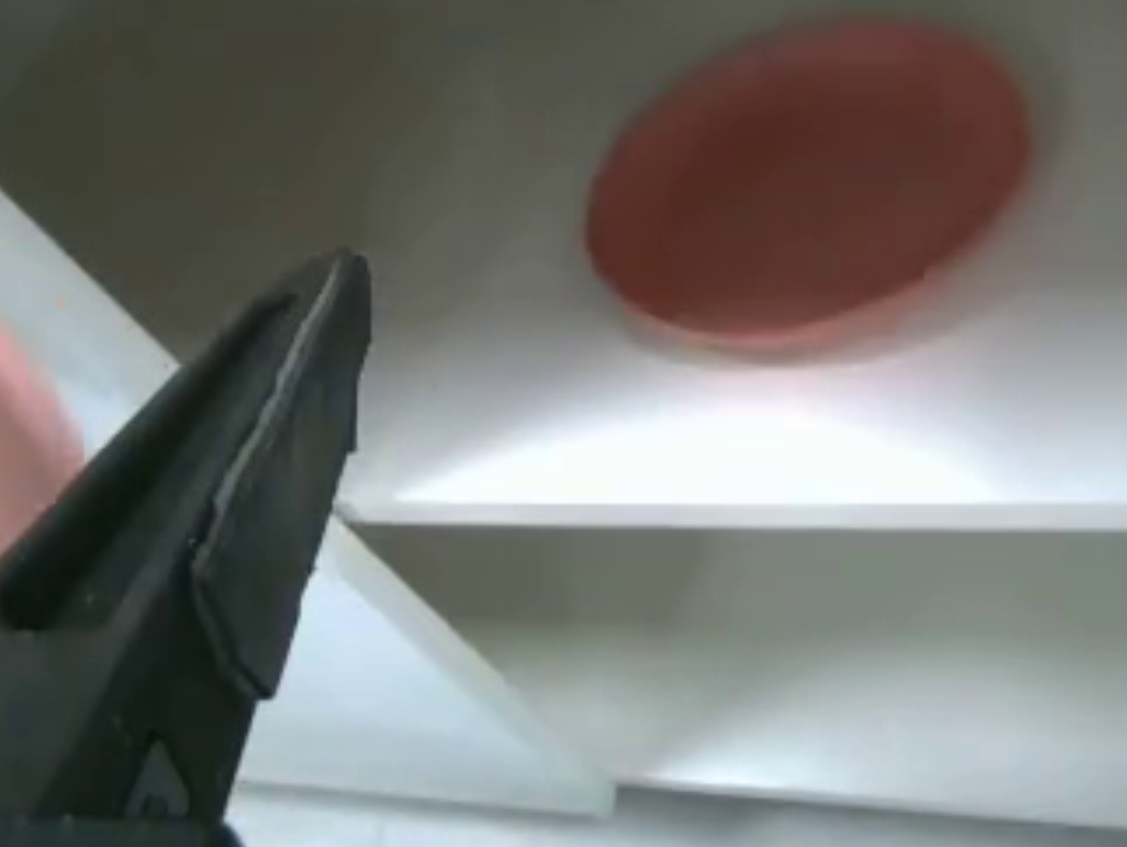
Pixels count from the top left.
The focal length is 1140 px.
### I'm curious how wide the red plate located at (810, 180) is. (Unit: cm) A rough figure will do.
About 17 centimetres.

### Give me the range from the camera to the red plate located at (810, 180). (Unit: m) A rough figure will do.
About 0.44 metres.

